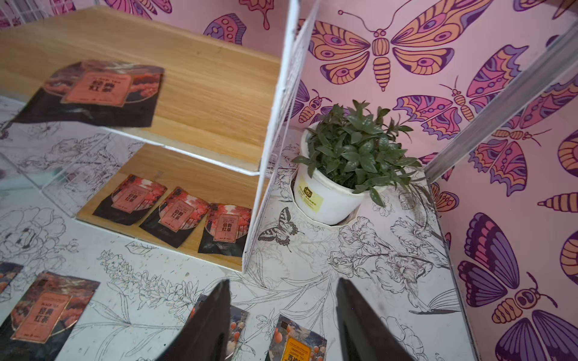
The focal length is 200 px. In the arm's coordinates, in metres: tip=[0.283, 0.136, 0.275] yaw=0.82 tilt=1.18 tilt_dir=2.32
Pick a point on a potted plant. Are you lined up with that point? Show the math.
Potted plant: at (352, 161)
Spot straight below the gripper: (252, 342)
Gap right in the image ~ 0.103 m
Gap up in the image ~ 0.170 m
Image right, in the arm's axes = (cos(yaw), sin(yaw)) = (cos(0.82), sin(0.82)) = (0.682, 0.731)
Image up, in the arm's axes = (-sin(yaw), cos(yaw)) = (-0.731, 0.682)
Move = gap right * image right + gap up * image up = 0.103 * (0.682, 0.731) + 0.170 * (-0.731, 0.682) = (-0.054, 0.191) m
Goal = tip + move = (0.283, 0.136) + (-0.054, 0.191) = (0.229, 0.327) m
Distance to move = sqrt((-0.054)**2 + 0.191**2) = 0.198 m
Lined up (within 0.02 m)? 0.198 >= 0.02, so no
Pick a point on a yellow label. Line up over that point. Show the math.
Yellow label: at (312, 198)
Spot straight below the gripper: (252, 342)
Gap right in the image ~ 0.083 m
Gap up in the image ~ 0.194 m
Image right, in the arm's axes = (cos(yaw), sin(yaw)) = (cos(0.82), sin(0.82)) = (0.682, 0.731)
Image up, in the arm's axes = (-sin(yaw), cos(yaw)) = (-0.731, 0.682)
Move = gap right * image right + gap up * image up = 0.083 * (0.682, 0.731) + 0.194 * (-0.731, 0.682) = (-0.085, 0.193) m
Goal = tip + move = (0.283, 0.136) + (-0.085, 0.193) = (0.198, 0.329) m
Distance to move = sqrt((-0.085)**2 + 0.193**2) = 0.211 m
Already lined up (within 0.02 m)? 0.211 >= 0.02, so no
